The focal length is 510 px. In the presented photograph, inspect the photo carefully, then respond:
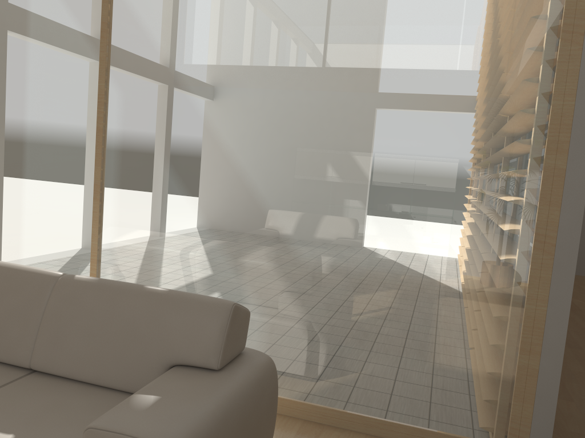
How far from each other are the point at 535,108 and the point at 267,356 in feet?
5.72

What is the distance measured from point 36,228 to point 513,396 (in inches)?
121

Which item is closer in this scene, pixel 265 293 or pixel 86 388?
pixel 86 388

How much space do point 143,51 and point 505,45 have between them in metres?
2.03

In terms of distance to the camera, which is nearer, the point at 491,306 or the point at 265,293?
the point at 491,306

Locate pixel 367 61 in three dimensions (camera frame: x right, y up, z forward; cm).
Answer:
(40, 83, 266)

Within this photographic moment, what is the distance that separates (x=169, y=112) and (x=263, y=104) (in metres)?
0.60

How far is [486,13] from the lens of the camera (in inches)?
97.7

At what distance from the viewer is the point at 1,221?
11.4 ft

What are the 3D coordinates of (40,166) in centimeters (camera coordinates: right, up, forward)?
(-167, 35, 336)

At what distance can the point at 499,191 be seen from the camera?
252 centimetres

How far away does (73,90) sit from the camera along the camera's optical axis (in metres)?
3.24

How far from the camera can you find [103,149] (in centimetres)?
318

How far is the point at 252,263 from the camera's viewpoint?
294 cm

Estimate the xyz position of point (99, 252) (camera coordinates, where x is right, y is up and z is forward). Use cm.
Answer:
(-124, -22, 324)

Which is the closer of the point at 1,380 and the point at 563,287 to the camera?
the point at 1,380

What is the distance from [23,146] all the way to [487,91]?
291 centimetres

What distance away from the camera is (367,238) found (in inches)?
108

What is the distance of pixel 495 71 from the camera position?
2486mm

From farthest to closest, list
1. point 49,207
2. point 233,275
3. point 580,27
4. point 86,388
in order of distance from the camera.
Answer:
1. point 49,207
2. point 233,275
3. point 580,27
4. point 86,388

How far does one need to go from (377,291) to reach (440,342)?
1.35 ft

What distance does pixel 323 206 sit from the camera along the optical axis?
2.79 meters

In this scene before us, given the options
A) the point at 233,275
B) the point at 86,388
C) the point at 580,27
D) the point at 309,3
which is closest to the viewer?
the point at 86,388
